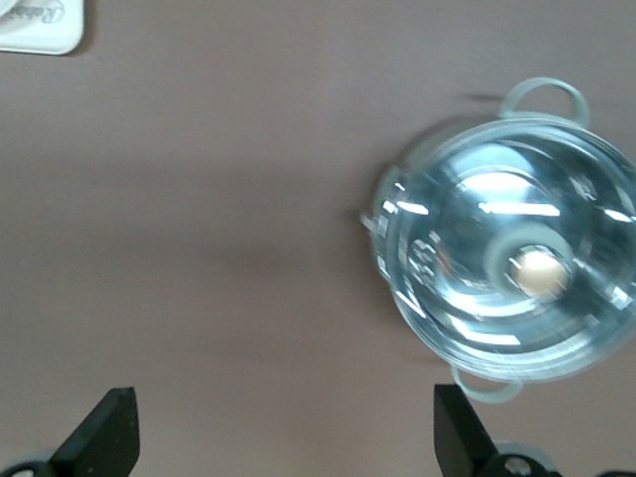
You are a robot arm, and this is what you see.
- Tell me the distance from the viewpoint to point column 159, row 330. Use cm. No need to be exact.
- 65 centimetres
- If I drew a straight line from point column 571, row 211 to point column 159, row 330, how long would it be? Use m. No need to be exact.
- 0.51 metres
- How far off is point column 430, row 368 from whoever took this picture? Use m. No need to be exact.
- 0.62 metres
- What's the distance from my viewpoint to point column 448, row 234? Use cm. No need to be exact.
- 54 centimetres
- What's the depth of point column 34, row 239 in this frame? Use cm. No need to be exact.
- 64 centimetres
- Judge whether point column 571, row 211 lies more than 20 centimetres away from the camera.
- Yes
